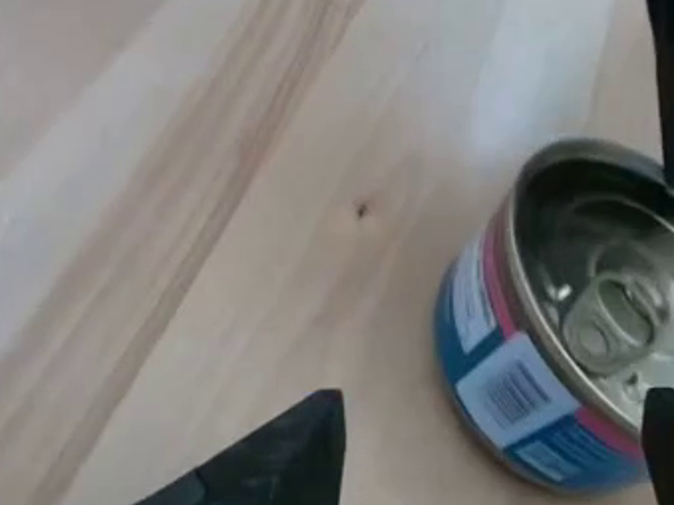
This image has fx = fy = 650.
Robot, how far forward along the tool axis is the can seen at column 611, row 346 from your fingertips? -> 4.3 centimeters.
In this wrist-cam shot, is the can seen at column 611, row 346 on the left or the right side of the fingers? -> Right.
